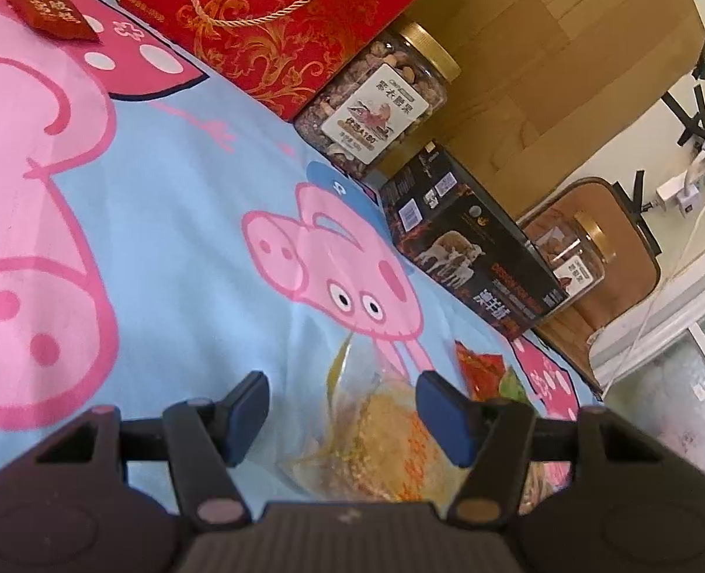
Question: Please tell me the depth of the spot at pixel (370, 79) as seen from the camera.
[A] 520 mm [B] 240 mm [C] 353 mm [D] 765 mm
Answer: [C] 353 mm

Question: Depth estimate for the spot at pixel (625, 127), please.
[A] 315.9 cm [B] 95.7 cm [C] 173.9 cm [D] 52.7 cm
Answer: [D] 52.7 cm

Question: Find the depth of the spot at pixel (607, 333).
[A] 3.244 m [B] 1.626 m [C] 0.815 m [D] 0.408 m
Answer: [C] 0.815 m

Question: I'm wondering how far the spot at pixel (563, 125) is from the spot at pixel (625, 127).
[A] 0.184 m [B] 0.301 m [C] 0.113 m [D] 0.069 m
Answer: [C] 0.113 m

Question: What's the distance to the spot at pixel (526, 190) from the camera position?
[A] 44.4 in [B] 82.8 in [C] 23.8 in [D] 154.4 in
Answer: [C] 23.8 in

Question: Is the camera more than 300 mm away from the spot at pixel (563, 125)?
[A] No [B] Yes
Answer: [B] Yes

